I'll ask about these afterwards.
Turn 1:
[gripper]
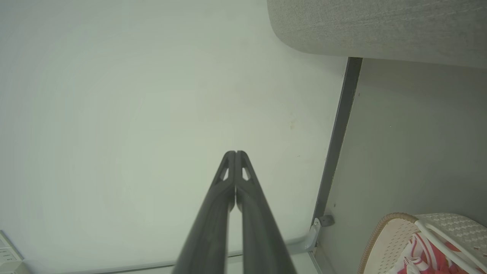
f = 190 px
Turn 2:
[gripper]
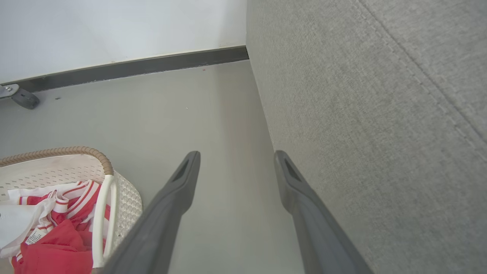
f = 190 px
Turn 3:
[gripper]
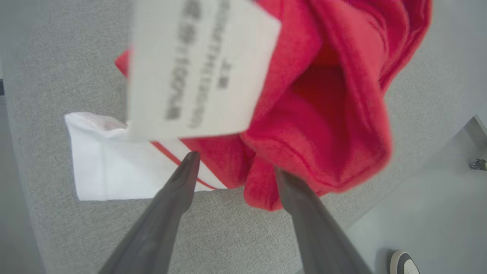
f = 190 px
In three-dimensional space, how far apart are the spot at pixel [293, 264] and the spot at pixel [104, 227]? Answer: 154 mm.
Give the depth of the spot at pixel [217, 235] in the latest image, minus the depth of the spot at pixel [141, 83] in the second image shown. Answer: -410 mm.
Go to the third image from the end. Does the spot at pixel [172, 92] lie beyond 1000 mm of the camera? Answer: No.
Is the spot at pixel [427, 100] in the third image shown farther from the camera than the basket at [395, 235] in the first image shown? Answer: No.
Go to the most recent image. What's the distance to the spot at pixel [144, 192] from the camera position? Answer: 139 mm.
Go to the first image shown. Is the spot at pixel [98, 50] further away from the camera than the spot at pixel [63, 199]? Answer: No.
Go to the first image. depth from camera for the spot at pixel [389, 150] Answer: 515 mm.
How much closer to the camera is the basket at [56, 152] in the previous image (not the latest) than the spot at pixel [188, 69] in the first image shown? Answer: 225 mm.
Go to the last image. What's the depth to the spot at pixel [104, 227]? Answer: 130 mm.
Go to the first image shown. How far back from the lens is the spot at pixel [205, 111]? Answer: 567 mm.
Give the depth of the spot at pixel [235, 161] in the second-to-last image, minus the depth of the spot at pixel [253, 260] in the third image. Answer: 288 mm.
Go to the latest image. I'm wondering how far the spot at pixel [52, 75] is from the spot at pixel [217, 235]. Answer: 189 mm.
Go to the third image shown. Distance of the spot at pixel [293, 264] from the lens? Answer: 160 mm.
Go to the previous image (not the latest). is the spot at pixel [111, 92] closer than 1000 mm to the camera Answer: Yes.
